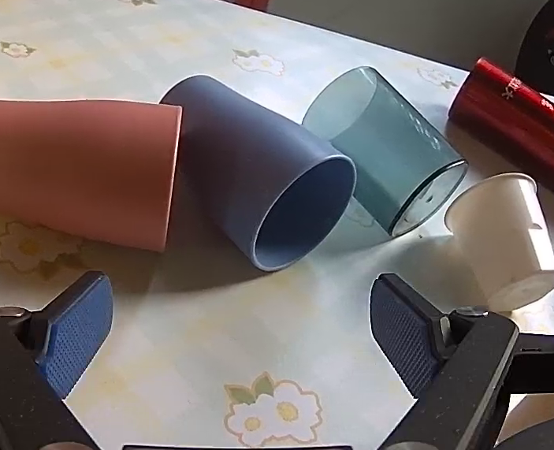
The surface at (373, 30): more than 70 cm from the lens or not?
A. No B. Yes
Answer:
B
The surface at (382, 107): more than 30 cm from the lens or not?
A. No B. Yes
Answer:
B
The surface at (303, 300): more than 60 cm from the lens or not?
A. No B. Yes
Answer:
A
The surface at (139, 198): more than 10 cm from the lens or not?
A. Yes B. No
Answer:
A
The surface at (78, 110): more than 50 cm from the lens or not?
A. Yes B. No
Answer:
B
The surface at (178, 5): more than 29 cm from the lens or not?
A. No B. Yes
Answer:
B
